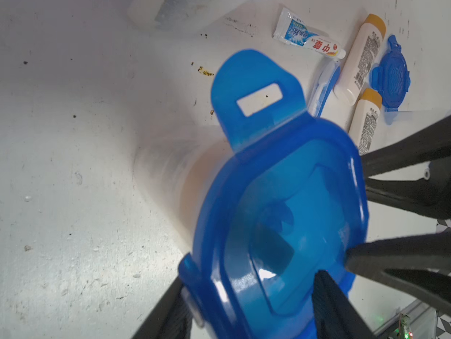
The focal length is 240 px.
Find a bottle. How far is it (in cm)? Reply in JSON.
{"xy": [372, 31], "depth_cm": 32.6}
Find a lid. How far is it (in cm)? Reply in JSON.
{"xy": [389, 81], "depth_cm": 38.4}
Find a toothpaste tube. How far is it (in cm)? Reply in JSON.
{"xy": [291, 33], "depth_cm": 26.0}
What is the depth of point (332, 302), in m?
0.07
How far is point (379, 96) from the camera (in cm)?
34.6
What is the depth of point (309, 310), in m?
0.10
